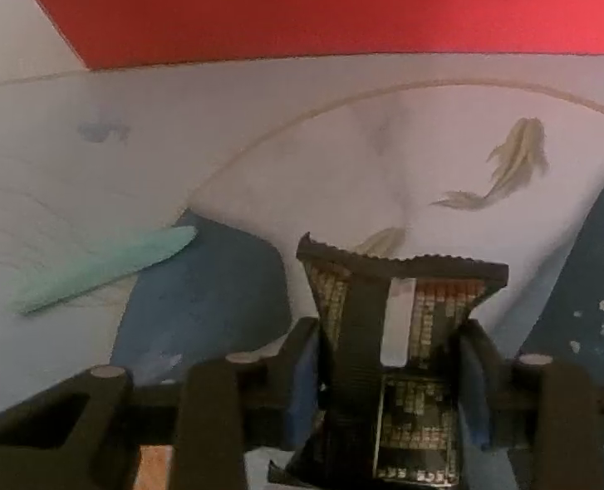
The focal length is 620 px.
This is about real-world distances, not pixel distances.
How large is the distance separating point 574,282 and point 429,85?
0.103 m

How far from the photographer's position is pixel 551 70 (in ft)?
0.758

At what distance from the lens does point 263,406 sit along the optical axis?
95mm

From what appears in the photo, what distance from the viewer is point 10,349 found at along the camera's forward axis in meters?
0.249

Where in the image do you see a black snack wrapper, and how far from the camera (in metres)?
(397, 335), 0.128 metres

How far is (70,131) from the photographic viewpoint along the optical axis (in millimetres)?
301

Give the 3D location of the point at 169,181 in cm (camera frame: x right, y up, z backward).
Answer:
(-5.8, 2.7, -26.4)

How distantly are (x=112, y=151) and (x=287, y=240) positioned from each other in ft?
0.355

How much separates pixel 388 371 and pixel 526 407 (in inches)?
1.58

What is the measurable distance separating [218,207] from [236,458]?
0.184m

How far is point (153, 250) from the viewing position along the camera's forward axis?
24.7 centimetres

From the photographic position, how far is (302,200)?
23.8 cm

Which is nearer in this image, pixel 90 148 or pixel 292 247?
pixel 292 247

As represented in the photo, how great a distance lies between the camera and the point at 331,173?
0.240 meters

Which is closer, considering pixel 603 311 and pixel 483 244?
pixel 603 311

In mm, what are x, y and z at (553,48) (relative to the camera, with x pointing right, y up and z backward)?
(103, 81, -231)

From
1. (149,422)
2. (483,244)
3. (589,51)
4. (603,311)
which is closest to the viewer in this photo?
(149,422)

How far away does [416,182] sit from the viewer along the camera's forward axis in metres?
0.226
